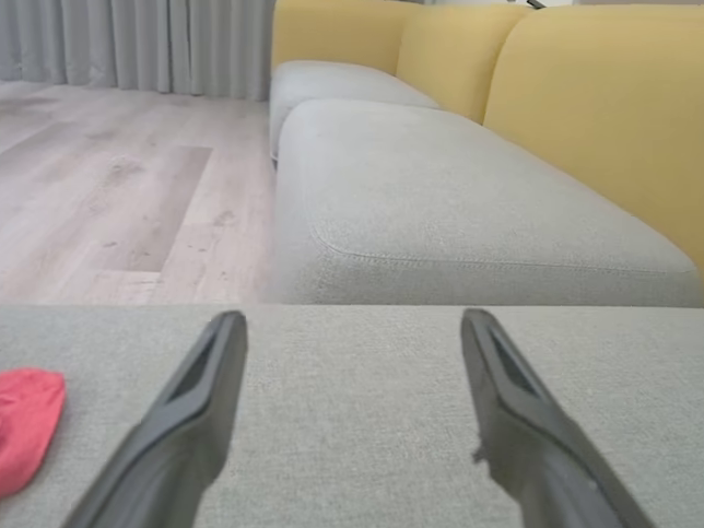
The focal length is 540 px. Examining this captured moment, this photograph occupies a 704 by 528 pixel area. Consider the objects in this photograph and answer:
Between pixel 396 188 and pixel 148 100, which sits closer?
pixel 396 188

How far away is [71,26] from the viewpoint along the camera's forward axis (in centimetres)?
319.2

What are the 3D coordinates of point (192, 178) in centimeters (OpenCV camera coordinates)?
(-55.1, -29.6, 186.8)

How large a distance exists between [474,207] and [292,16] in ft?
7.893

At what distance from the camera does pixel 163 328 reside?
0.373 meters

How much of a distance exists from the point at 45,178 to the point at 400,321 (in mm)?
1692

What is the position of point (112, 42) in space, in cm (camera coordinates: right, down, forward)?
(-145.5, -135.0, 326.2)

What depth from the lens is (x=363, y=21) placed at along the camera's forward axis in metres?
2.668

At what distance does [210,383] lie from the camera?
0.266 feet

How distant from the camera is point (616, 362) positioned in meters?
0.372

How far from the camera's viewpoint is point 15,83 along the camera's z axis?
3187mm

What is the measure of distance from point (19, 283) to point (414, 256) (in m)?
0.910

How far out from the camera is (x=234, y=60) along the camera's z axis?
3.409 meters

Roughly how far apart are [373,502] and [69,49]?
3.737 m

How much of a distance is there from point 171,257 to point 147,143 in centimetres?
114.4

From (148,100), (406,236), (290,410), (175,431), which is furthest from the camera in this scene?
(148,100)

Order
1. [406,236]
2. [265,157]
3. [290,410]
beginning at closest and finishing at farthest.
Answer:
[290,410]
[406,236]
[265,157]

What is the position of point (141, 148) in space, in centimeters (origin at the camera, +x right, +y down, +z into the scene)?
(-84.8, -46.8, 216.9)

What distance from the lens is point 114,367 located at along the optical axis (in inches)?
12.52

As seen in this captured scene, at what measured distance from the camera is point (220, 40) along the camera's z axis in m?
3.351

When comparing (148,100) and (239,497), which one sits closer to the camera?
(239,497)

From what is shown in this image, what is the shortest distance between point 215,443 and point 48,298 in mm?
1152

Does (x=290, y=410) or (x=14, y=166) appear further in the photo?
(x=14, y=166)
